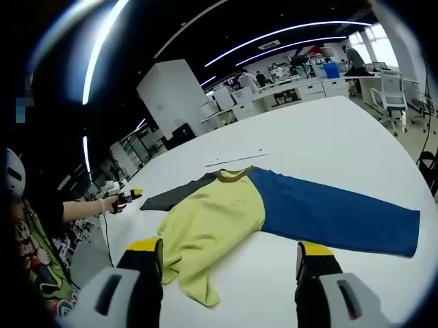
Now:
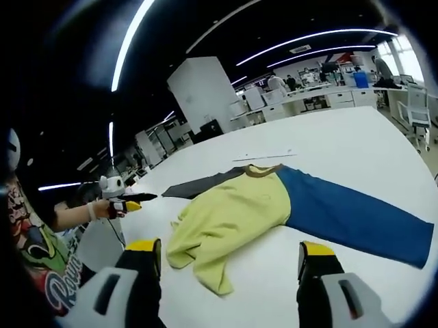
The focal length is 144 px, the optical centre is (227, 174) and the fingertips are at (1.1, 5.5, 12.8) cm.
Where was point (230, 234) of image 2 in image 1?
[209, 245]
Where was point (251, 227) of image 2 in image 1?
[229, 235]
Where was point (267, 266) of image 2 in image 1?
[250, 274]
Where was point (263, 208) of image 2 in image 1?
[239, 215]
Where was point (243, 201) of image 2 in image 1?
[218, 208]
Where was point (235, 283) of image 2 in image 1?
[220, 293]
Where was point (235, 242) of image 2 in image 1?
[215, 253]
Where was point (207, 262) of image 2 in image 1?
[191, 276]
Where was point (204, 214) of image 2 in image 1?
[182, 226]
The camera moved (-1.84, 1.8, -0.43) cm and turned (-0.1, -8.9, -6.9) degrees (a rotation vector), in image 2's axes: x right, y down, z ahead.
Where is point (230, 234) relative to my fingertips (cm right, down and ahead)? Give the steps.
Same point in image 1: (209, 245)
Lens distortion: small
With the camera's turn undone = (209, 245) rotated by (0.1, 8.9, 6.9) degrees = (223, 243)
Parallax in y = 243 - 234 = 9 px, too small to triangulate
Depth by eye ≈ 26.7 cm
Right of the camera ≈ 0.6 cm
Down from the camera ≈ 11.9 cm
Offset = (right, down, depth) - fingertips = (0.6, 11.9, 26.7) - (1.1, 5.5, 12.8) = (-0.5, 6.4, 13.9) cm
If I closed now, would that point be between the fingertips? no
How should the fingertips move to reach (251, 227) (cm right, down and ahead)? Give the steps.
Same point in image 1: (229, 235)
Lens distortion: too large to triangulate
Depth by eye ≈ 25.7 cm
Right of the camera ≈ 4.5 cm
Down from the camera ≈ 10.0 cm
Offset = (right, down, depth) - fingertips = (4.5, 10.0, 25.7) - (1.1, 5.5, 12.8) = (3.4, 4.5, 12.9) cm
If I closed now, would that point be between the fingertips? no
